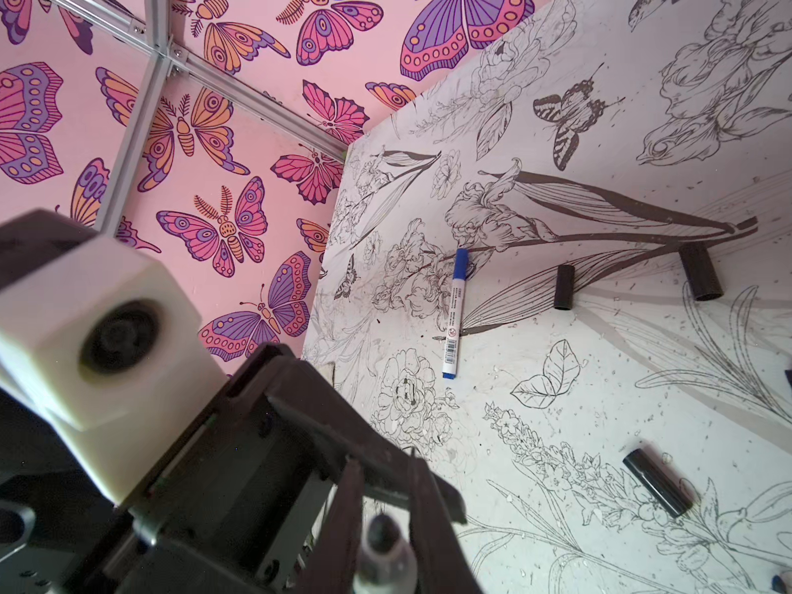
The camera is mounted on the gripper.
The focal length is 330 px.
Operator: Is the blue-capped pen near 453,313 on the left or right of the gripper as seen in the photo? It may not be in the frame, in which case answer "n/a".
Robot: Right.
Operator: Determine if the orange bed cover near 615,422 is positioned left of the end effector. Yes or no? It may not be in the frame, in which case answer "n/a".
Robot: n/a
